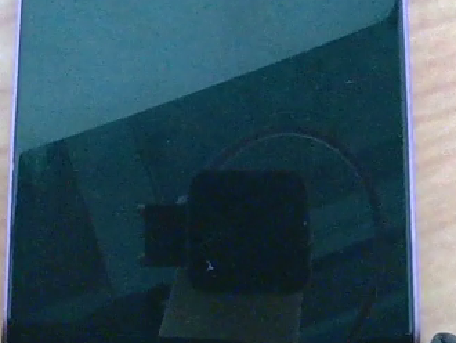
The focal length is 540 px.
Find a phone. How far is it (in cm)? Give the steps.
Position in the image: (210, 332)
Edges: (13, 170), (412, 170)
Size in the image = 412 - 13 = 399 px
Actual size ≈ 7.0 cm
Depth = focal length * actual size / size in the image = 540 * 7.0 / 399 = 9.5 cm
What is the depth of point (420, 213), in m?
0.103
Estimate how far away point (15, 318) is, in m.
0.093
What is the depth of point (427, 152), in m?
0.105
